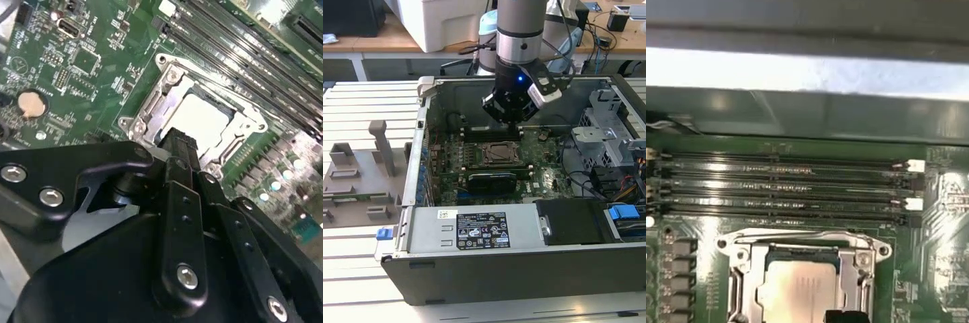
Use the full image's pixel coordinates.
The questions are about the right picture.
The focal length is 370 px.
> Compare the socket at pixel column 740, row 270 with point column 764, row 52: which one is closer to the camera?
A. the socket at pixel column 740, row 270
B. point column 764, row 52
B
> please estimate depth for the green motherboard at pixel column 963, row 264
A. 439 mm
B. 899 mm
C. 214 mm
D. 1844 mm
C
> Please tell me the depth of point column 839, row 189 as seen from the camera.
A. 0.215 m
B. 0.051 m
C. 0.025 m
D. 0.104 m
A
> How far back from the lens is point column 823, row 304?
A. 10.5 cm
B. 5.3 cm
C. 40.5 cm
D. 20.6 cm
D
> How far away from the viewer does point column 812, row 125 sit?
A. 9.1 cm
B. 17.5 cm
B
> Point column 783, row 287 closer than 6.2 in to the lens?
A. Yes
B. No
B
